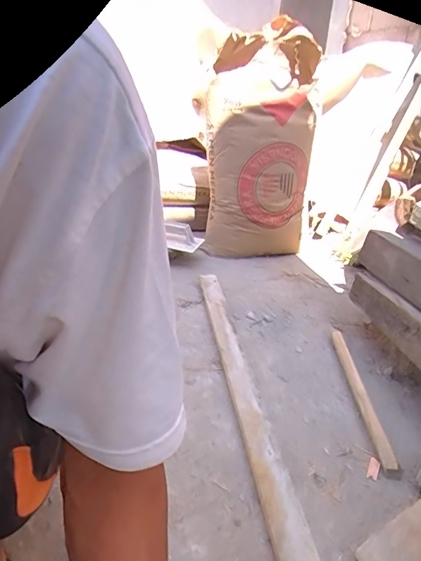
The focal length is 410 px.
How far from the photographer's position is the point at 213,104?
1.06 metres

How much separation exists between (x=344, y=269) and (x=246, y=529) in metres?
0.84

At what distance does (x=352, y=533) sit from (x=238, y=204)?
81.4 cm

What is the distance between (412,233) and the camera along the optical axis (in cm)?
87.8

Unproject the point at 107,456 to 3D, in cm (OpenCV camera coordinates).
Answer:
(-7.2, 12.3, 29.0)

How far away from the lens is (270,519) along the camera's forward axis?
54.9 centimetres

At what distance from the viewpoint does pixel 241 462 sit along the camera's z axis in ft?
2.07

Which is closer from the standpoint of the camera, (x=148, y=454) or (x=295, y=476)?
(x=148, y=454)

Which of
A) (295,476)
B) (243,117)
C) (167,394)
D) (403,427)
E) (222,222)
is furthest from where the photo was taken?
(222,222)

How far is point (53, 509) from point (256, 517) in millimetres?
270

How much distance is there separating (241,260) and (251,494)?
28.68 inches

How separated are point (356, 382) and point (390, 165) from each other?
93.5 cm

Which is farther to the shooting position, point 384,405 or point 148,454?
point 384,405

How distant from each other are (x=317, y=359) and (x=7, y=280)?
2.466 feet

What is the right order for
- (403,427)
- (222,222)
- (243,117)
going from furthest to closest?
(222,222) → (243,117) → (403,427)

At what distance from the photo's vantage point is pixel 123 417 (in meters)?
0.26

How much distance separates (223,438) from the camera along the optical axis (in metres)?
0.67

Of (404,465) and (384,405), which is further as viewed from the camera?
(384,405)

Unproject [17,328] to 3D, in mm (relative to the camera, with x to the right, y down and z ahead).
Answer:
(-97, 24, 209)

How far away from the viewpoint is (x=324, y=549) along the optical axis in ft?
1.80

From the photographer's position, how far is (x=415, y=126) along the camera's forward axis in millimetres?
1330

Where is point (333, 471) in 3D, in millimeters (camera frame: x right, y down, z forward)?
(189, 295, 639)

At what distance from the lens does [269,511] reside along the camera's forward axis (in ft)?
1.83
